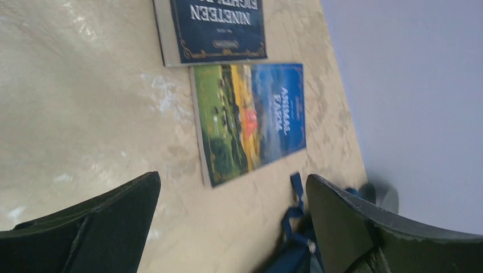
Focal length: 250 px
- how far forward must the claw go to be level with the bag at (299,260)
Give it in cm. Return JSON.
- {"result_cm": 3.4}
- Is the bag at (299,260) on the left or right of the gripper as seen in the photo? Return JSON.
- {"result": "right"}
